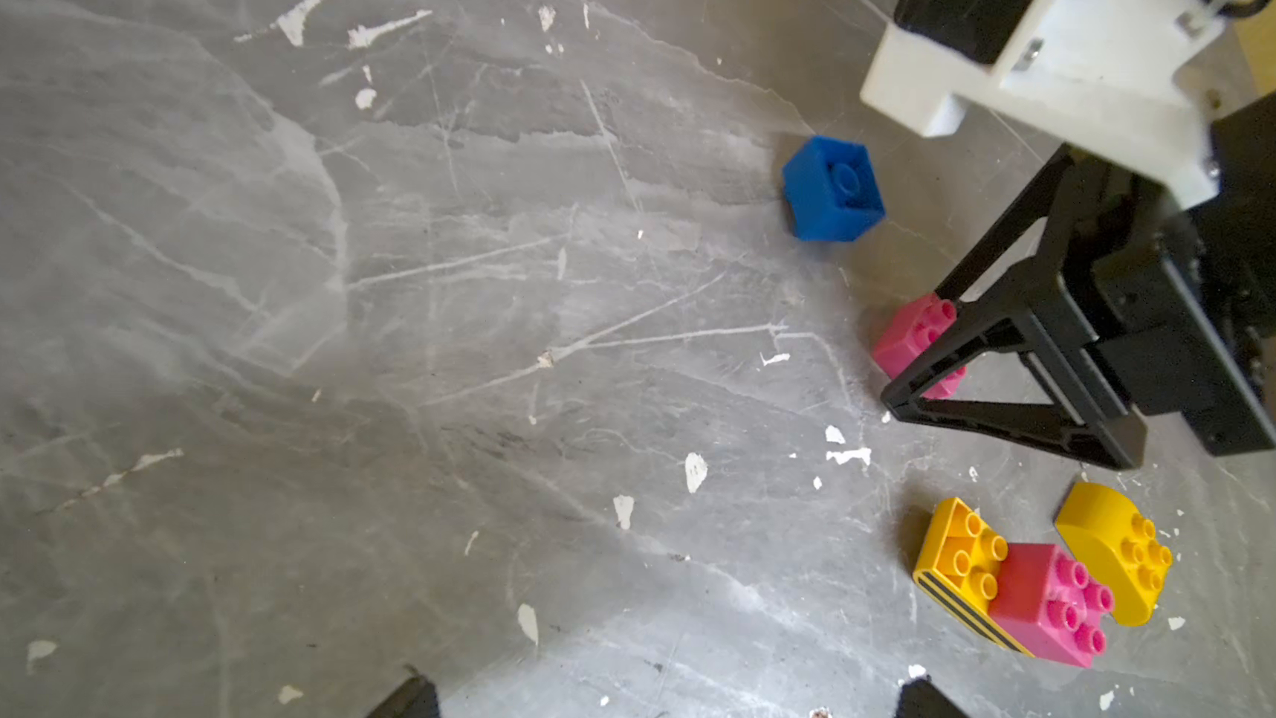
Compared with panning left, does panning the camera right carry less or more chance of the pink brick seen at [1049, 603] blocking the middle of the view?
more
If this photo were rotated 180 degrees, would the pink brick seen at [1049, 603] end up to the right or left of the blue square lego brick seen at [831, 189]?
left
